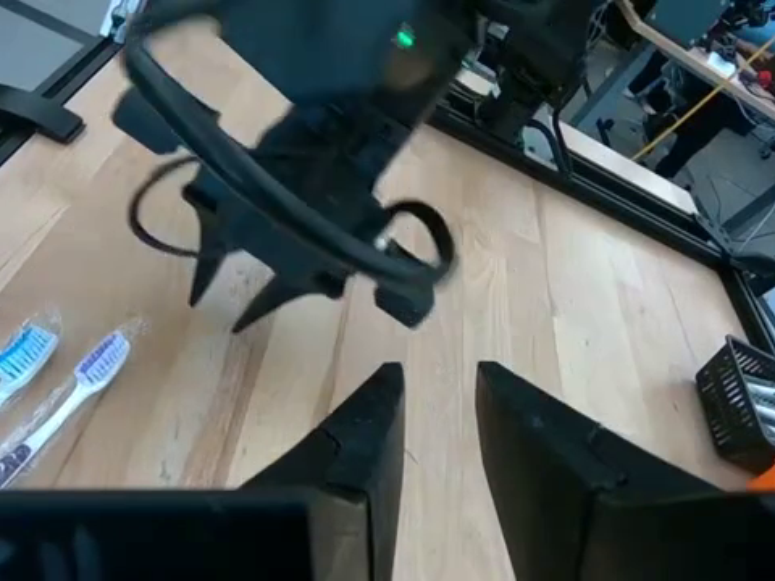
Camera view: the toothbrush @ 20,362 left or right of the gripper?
left

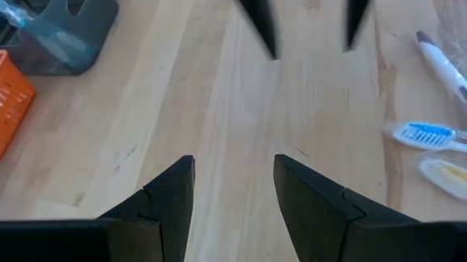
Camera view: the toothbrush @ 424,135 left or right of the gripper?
right

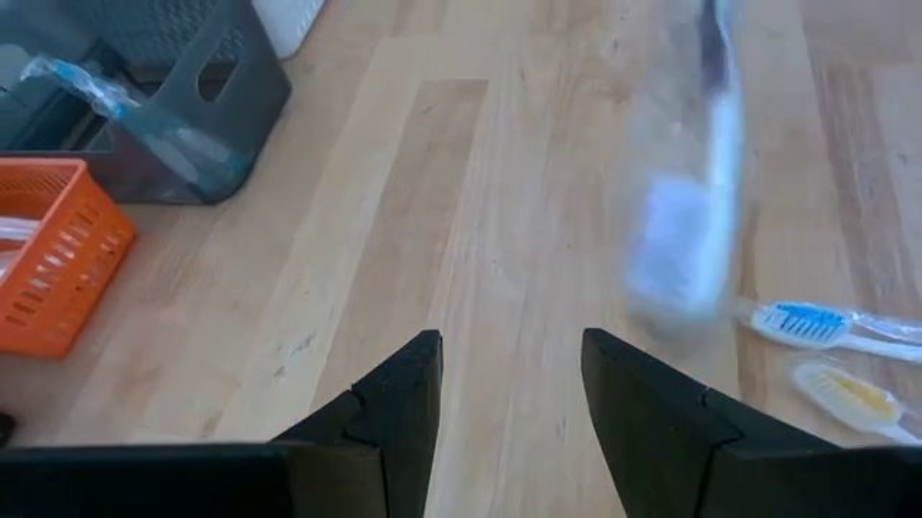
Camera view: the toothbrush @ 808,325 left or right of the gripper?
right

